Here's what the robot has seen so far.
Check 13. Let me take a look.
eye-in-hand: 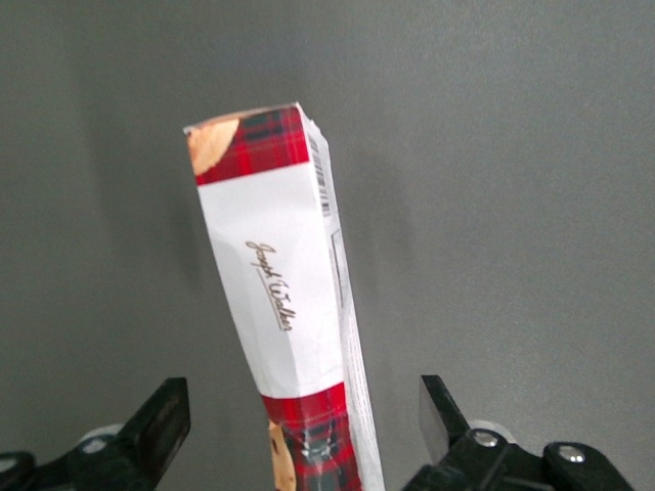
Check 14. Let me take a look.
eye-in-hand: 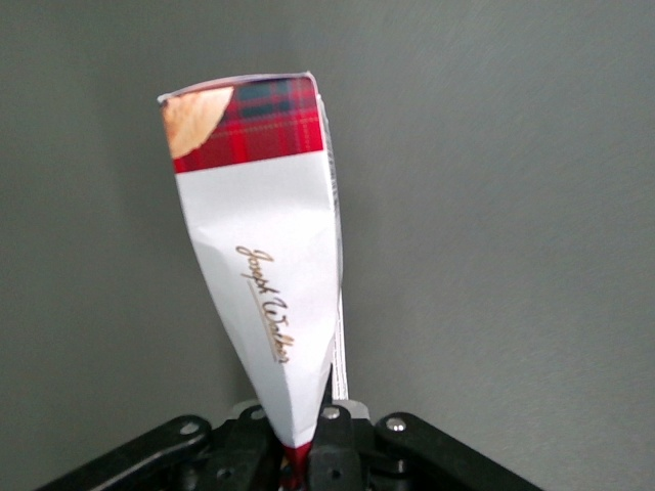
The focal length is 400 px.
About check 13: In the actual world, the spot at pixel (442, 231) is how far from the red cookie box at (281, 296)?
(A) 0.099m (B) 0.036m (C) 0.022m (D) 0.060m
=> (A)
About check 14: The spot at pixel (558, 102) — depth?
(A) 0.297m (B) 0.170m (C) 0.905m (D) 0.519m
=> (B)
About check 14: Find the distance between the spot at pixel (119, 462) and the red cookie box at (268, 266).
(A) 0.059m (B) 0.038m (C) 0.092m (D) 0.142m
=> (A)
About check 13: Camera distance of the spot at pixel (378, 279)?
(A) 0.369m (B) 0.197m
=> (B)
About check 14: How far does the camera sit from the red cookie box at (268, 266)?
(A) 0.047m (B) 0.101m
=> (B)
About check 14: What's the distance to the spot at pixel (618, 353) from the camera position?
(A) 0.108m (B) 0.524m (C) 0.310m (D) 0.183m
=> (D)
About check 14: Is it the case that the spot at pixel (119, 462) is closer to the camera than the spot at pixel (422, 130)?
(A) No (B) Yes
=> (B)
